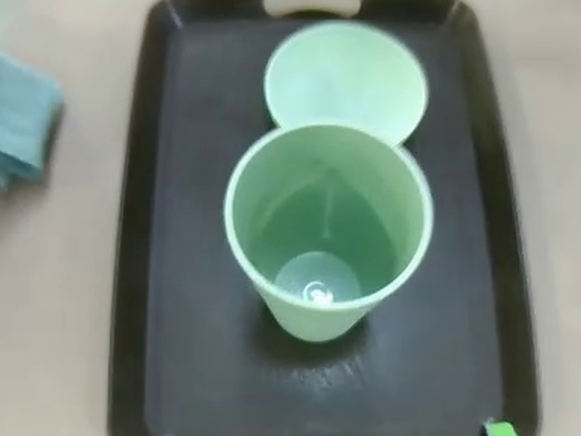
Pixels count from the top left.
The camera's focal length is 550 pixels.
Which has the lower depth value, the surface at (x=89, y=18) or the tumbler at (x=327, y=253)? Tell me briefly. The tumbler at (x=327, y=253) is closest.
Looking at this photo, what's the depth of the surface at (x=223, y=83)? Tell me briefly. The surface at (x=223, y=83) sits about 44.5 centimeters away.
What's the depth of the surface at (x=399, y=406) in this frame? Tell me briefly. The camera is 34.9 centimeters from the surface at (x=399, y=406).
Work out how much farther the surface at (x=563, y=27) lies from the camera than the surface at (x=381, y=90) does. Tell me briefly. Something like 9.0 centimeters.
Quick one: depth of the surface at (x=20, y=179)? Tell me briefly. That's 41.7 centimeters.
How far is the surface at (x=169, y=382) from where the picture was taken? Tell me briefly. 35.6 centimeters.
